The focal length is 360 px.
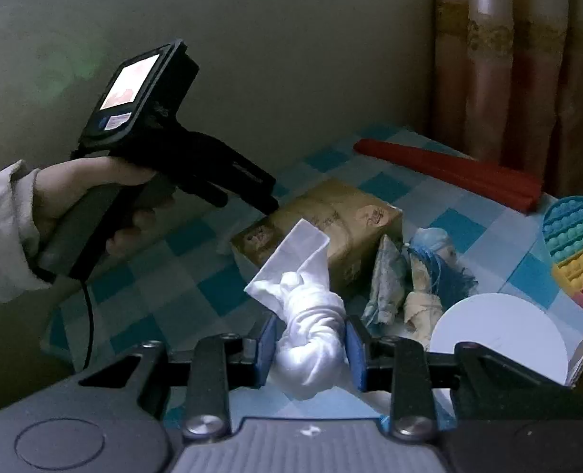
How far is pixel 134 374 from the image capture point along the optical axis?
0.077m

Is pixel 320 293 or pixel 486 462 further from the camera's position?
pixel 320 293

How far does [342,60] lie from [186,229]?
1.044ft

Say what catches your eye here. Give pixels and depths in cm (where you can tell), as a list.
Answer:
- blue checked tablecloth [479, 229]: 35.4 cm
- gold tissue pack [323, 222]
- blue-haired rag doll [423, 280]: 28.1 cm
- knotted white cloth [308, 318]: 14.8 cm
- white round lid [498, 341]

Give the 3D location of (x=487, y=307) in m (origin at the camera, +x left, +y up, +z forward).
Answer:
(-0.128, -0.047, 0.206)

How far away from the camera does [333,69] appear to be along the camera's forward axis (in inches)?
18.21

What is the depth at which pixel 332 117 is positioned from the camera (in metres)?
0.507

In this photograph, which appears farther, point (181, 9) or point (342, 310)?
point (181, 9)

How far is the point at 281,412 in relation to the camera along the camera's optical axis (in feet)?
0.805

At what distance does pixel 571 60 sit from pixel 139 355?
76.4cm

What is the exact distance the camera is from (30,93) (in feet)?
0.836

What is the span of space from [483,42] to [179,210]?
18.65 inches

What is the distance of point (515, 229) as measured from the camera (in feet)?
1.129

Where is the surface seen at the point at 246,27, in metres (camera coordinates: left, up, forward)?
(0.055, 0.242, 0.359)

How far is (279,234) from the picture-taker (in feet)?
0.996

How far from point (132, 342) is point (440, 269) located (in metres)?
0.292

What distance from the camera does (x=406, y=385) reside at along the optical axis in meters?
0.075

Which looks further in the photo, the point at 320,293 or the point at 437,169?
the point at 437,169
